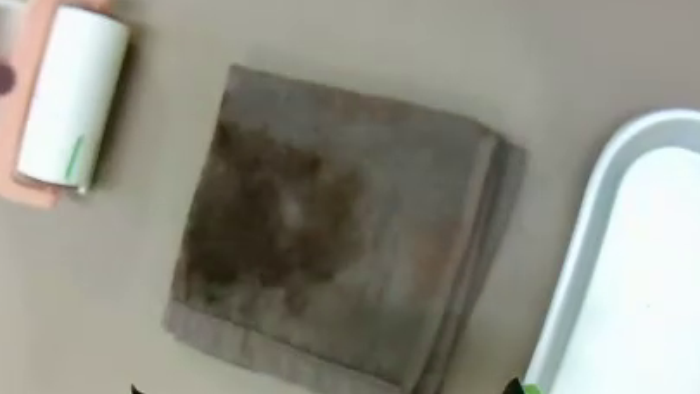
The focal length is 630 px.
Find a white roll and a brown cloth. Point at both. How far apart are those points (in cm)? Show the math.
White roll: at (83, 57), depth ≈ 34.4 cm
Brown cloth: at (348, 213), depth ≈ 33.2 cm
Gap in the image plane ≈ 17.6 cm
Depth gap = 34.4 - 33.2 = 1.2 cm
Distance = √(gap in the image plane² + depth gap²) = √(17.6² + 1.2²) = 17.6 cm
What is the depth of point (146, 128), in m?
0.39
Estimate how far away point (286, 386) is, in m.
0.35
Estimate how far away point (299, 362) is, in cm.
33.6
